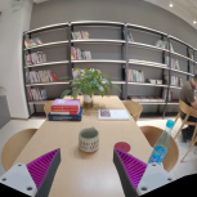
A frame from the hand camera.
Would you say the white sheet @ column 113, row 113 or the blue cap @ column 170, row 124 is farther from the camera?
The white sheet.
How far is the spot at column 22, row 115 from me, looking through this camera? Round it.
221 centimeters.
What depth would a depth sensor at the camera report for the spot at column 130, row 107? Round it.
136 centimeters.
How long would a straight line from the potted plant @ column 90, row 84 to the light wooden table @ column 83, row 175 be? Round it.
67 centimeters.
